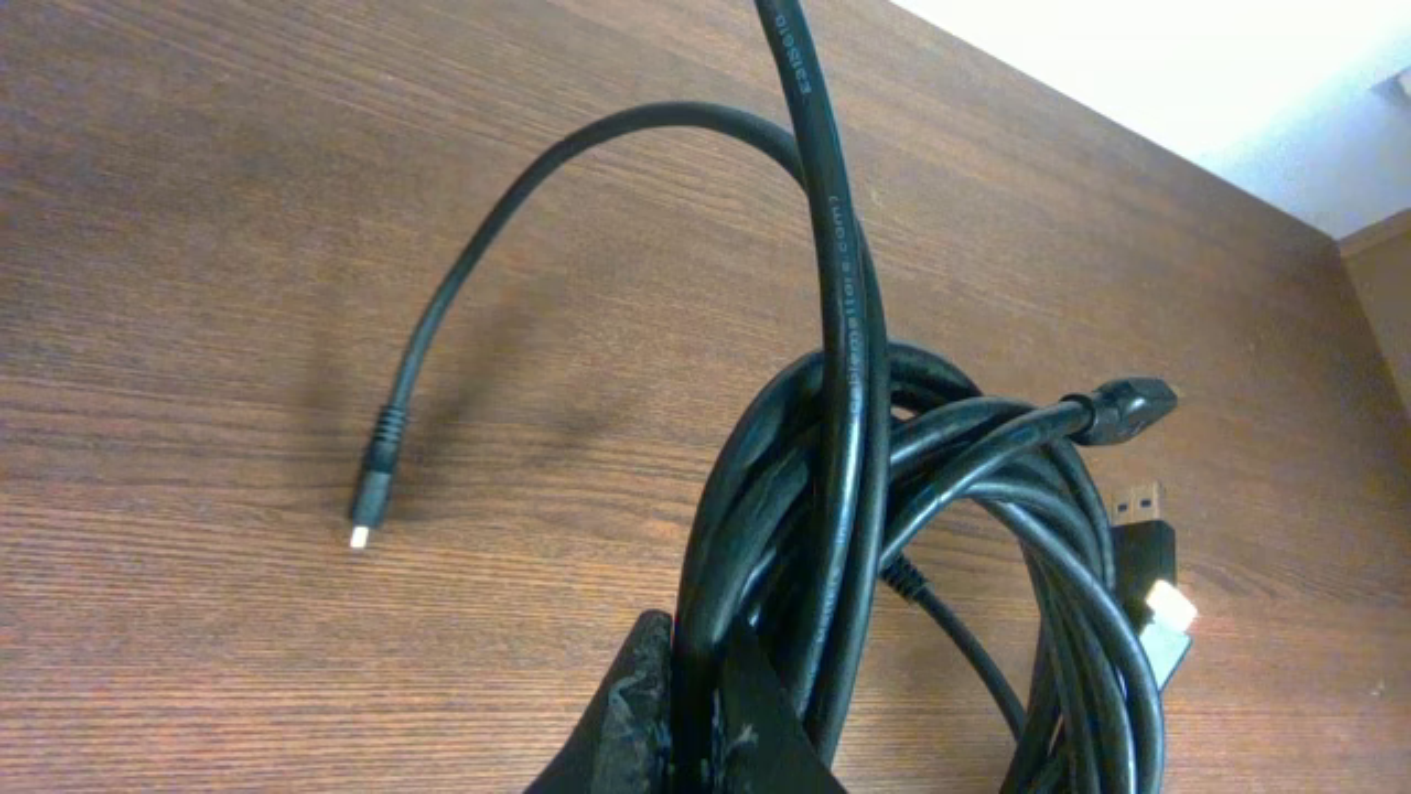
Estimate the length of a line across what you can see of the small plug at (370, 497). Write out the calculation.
Real span ≈ 5.0 cm
Endpoints: (359, 547), (393, 407)
Span in the image = √((393 - 359)² + (547 - 407)²) = 144 px
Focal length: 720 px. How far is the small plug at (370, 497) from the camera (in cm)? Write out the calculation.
Distance = focal length × real span / span in the image = 720 × 5.0 / 144 = 25.0 cm
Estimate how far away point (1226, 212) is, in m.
0.703
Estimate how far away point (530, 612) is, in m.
0.262
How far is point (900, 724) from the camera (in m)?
0.319
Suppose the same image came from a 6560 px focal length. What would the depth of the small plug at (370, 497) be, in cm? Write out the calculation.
Distance = focal length × real span / span in the image = 6560 × 5.0 / 144 = 227.8 cm
